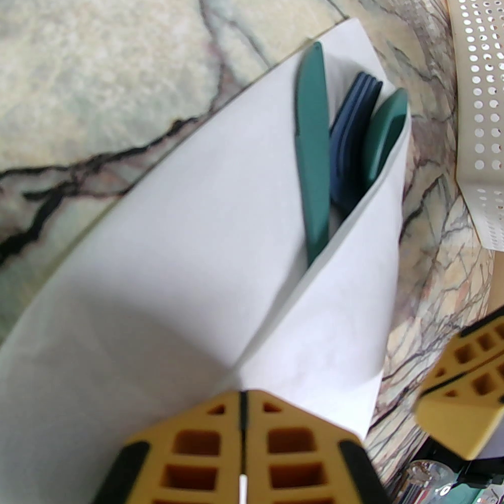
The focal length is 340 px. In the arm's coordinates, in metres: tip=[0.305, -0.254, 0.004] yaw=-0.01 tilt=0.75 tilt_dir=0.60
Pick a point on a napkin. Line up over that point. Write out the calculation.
Napkin: pixel (189, 297)
Where the gripper would land: (226, 391)
Gap right in the image ~ -0.013 m
Gap up in the image ~ 0.031 m
Image right, in the arm's axes = (cos(yaw), sin(yaw)) = (cos(-0.01), sin(-0.01)) = (1.000, -0.010)
Image up, in the arm's axes = (-sin(yaw), cos(yaw)) = (0.010, 1.000)
Move = gap right * image right + gap up * image up = -0.013 * (1.000, -0.010) + 0.031 * (0.010, 1.000) = (-0.013, 0.031) m
New position = tip + move = (0.305, -0.254) + (-0.013, 0.031) = (0.292, -0.223) m
Distance to move = sqrt((-0.013)**2 + 0.031**2) = 0.034 m
Lined up before the move (within 0.02 m)? 0.034 >= 0.02, so no
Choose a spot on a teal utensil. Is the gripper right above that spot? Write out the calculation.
Teal utensil: pixel (312, 110)
Where the gripper would land: (226, 391)
Gap right in the image ~ 0.026 m
Gap up in the image ~ 0.083 m
Image right, in the arm's axes = (cos(yaw), sin(yaw)) = (cos(-0.01), sin(-0.01)) = (1.000, -0.010)
Image up, in the arm's axes = (-sin(yaw), cos(yaw)) = (0.010, 1.000)
Move = gap right * image right + gap up * image up = 0.026 * (1.000, -0.010) + 0.083 * (0.010, 1.000) = (0.027, 0.083) m
New position = tip + move = (0.305, -0.254) + (0.027, 0.083) = (0.332, -0.171) m
Distance to move = sqrt(0.027**2 + 0.083**2) = 0.087 m
Lined up (within 0.02 m)? 0.087 >= 0.02, so no
